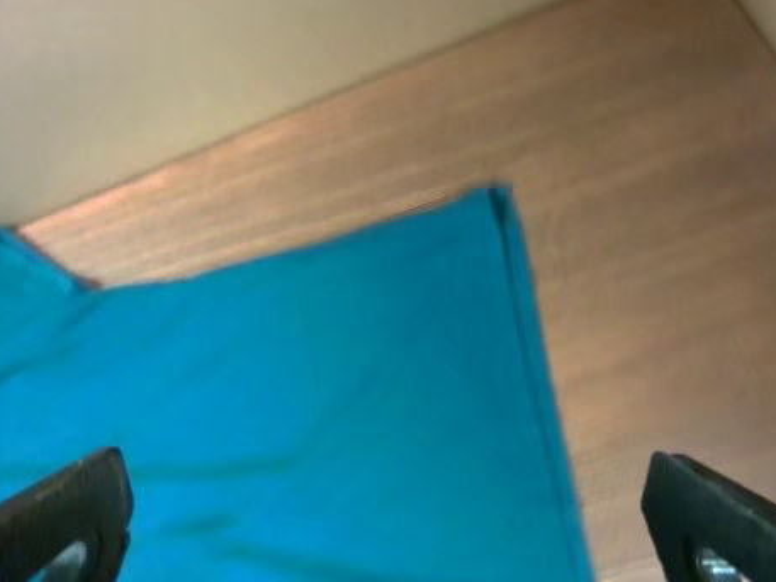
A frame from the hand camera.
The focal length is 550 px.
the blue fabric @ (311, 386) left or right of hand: Left
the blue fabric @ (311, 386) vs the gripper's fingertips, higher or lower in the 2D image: Higher
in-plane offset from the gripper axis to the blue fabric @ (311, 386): Left by 76 mm, down by 209 mm
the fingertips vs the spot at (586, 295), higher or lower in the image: Lower
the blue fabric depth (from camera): 467 mm
